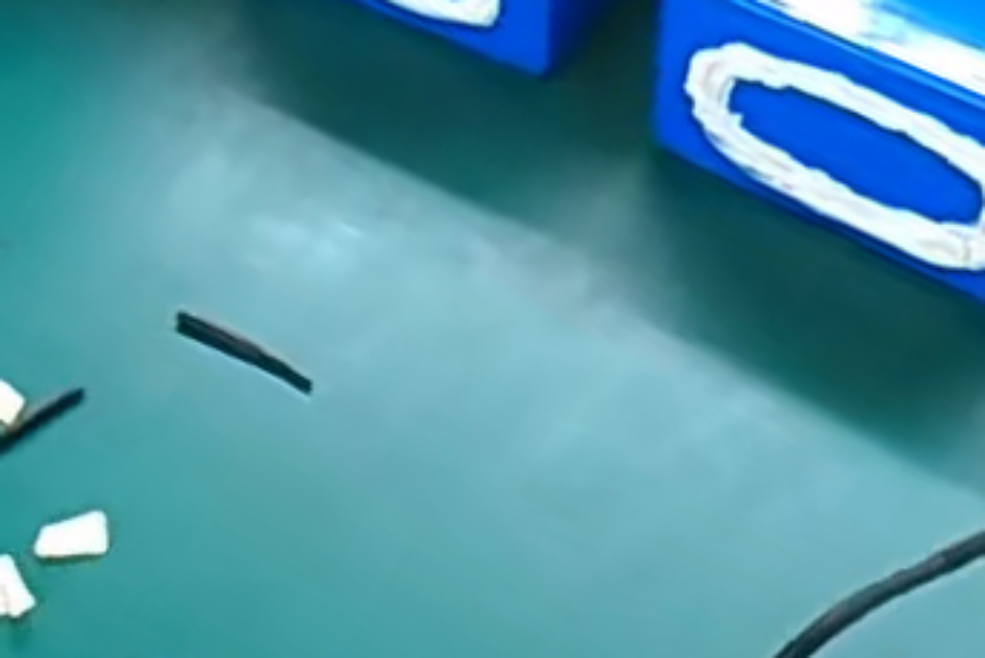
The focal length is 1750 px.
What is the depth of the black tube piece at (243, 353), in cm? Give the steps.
Endpoints: (174, 318), (313, 385)
True size: about 4.8 cm
Size in pixels = sqrt((313 - 174)^2 + (385 - 318)^2) = 154 px
Depth = focal length * true size / size in pixels = 1750 * 4.8 / 154 = 54.5 cm
